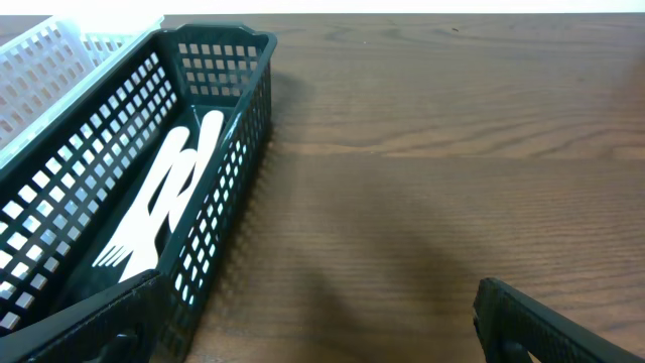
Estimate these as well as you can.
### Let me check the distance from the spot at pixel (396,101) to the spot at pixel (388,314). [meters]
Just about 0.244 meters.

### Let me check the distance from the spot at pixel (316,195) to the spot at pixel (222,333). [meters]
Just about 0.129 meters.

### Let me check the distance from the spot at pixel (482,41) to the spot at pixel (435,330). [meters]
Just about 0.428 meters.

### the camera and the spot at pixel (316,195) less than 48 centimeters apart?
Yes.

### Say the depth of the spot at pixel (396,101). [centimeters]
37.5 centimeters from the camera.

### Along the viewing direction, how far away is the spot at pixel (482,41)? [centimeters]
Roughly 47.1 centimeters.

